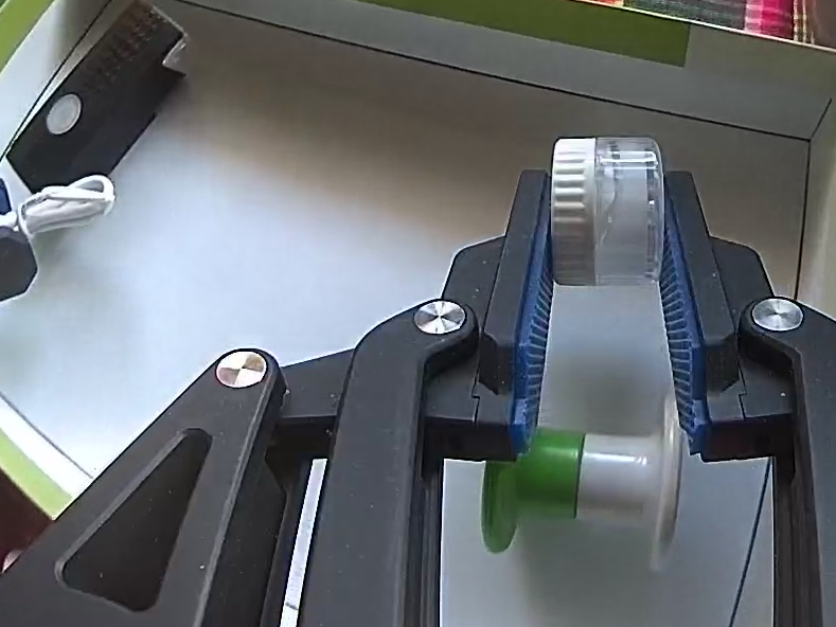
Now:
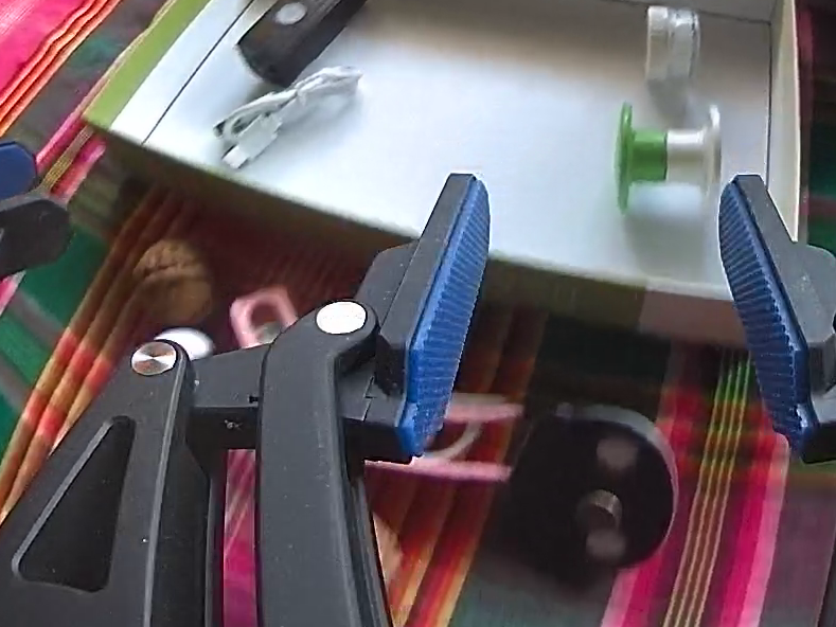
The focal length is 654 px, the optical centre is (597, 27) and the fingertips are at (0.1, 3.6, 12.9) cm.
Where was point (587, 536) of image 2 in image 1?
out of view
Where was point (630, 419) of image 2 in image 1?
out of view
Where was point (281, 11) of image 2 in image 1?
[56, 107]
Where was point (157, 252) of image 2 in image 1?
out of view
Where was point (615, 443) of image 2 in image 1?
out of view
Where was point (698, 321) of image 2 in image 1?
out of view
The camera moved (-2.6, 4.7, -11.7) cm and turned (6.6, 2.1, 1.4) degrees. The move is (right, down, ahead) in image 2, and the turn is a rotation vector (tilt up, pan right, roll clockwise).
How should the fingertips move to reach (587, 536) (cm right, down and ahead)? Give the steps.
In image 1: out of view, so can't triangulate
Depth by eye ~ 12.2 cm
Right of the camera ~ -0.3 cm
Down from the camera ~ 12.3 cm
From the fingertips = (right, down, depth) - fingertips = (-0.3, 12.3, 12.2) - (0.1, 3.6, 12.9) = (-0.4, 8.7, -0.7) cm
Between the fingers? no
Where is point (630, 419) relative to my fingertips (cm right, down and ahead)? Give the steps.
In image 1: out of view, so can't triangulate
Depth by eye ~ 13.3 cm
Right of the camera ~ 0.8 cm
Down from the camera ~ 9.2 cm
From the fingertips = (right, down, depth) - fingertips = (0.8, 9.2, 13.3) - (0.1, 3.6, 12.9) = (0.7, 5.6, 0.4) cm
Between the fingers? no
